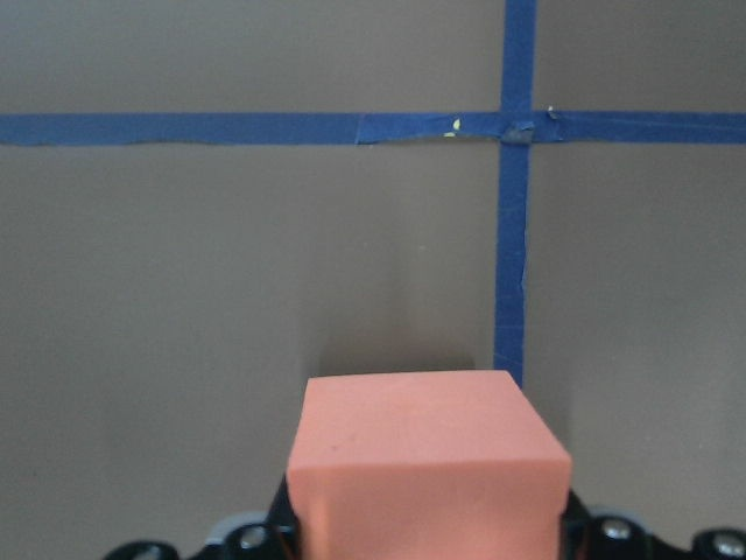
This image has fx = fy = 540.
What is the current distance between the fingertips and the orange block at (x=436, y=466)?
approximately 4.6cm
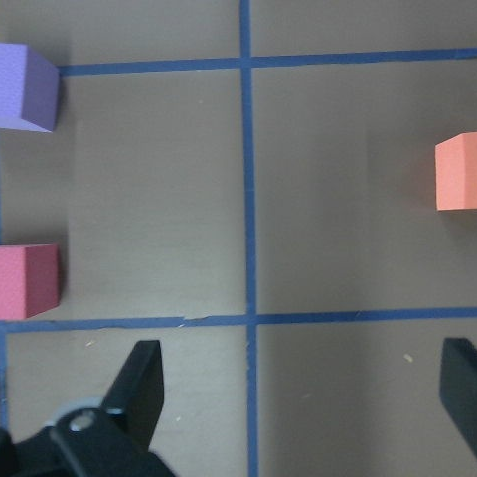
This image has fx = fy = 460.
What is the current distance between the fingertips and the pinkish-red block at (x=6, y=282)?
approximately 31.8cm
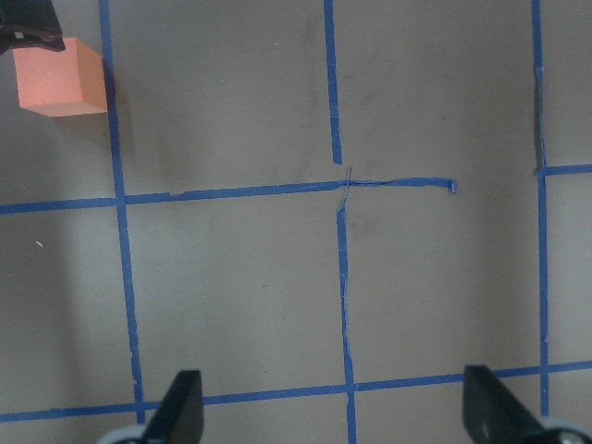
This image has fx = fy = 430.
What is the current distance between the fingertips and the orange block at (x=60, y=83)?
approximately 39.0cm
